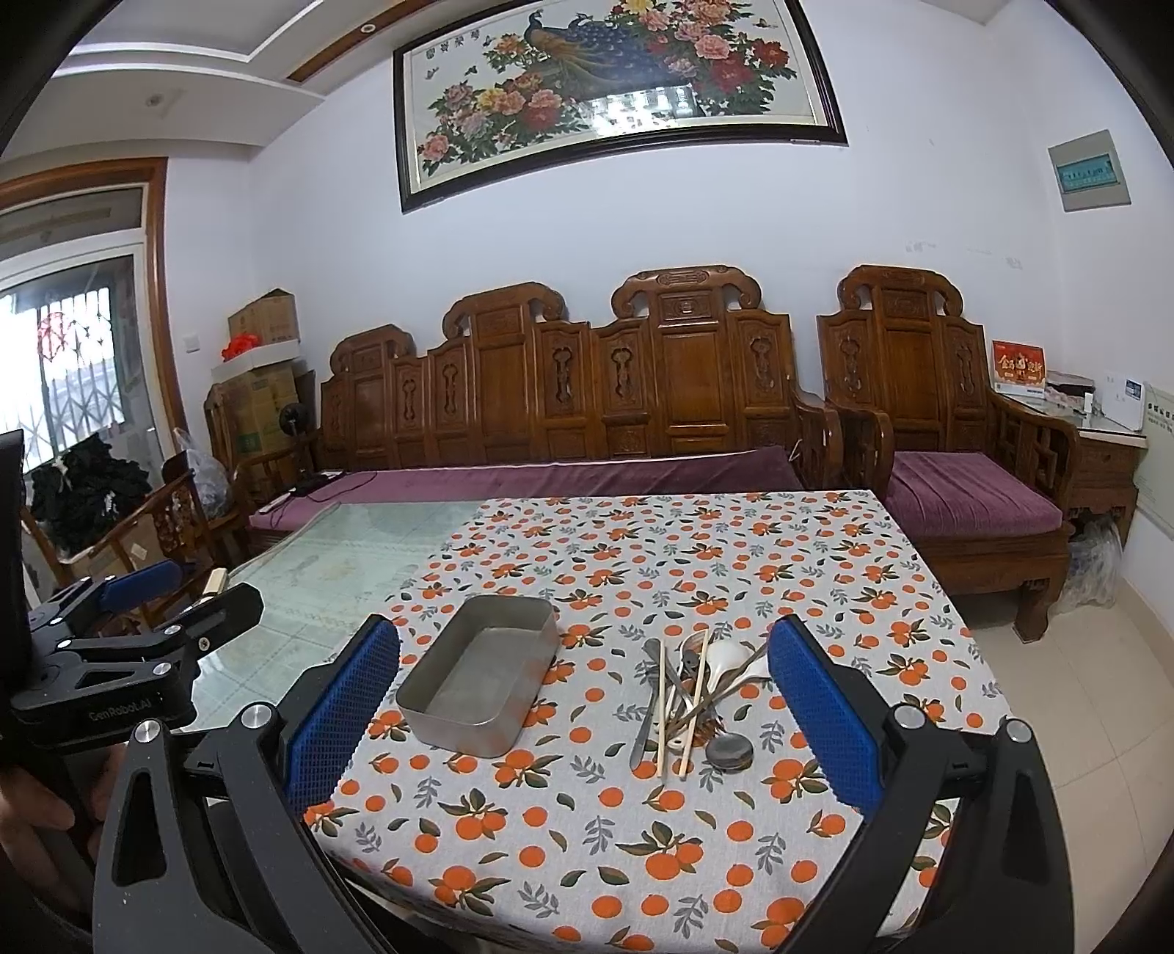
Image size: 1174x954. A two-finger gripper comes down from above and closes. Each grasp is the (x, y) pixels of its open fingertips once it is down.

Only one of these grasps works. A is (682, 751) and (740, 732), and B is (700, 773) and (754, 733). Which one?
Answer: B

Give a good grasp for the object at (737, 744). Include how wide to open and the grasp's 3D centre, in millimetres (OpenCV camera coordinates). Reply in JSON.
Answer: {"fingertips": [[699, 765], [757, 743]], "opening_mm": 59, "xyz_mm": [131, 234, 345]}

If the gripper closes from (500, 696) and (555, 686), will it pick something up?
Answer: Yes

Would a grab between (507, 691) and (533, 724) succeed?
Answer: Yes

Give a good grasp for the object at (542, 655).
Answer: [[499, 704], [553, 682]]

